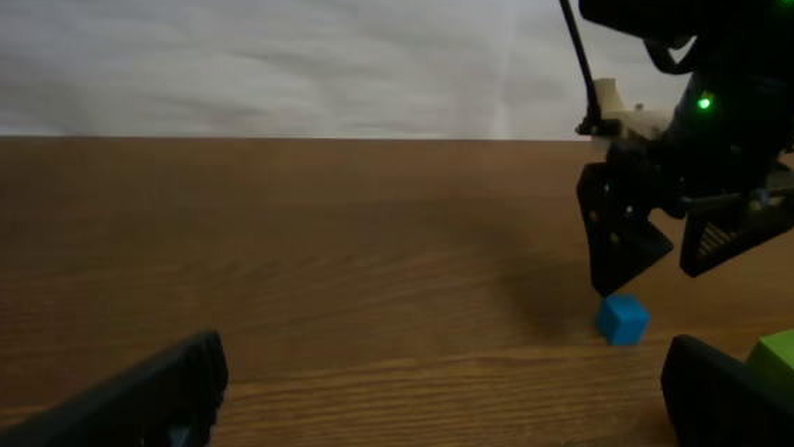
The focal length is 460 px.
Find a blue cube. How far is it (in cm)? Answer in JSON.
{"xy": [622, 320], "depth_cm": 33.7}
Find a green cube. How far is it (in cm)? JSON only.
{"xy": [789, 361], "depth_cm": 26.1}
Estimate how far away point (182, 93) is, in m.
0.563
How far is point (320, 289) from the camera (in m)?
0.368
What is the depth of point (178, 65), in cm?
54.7
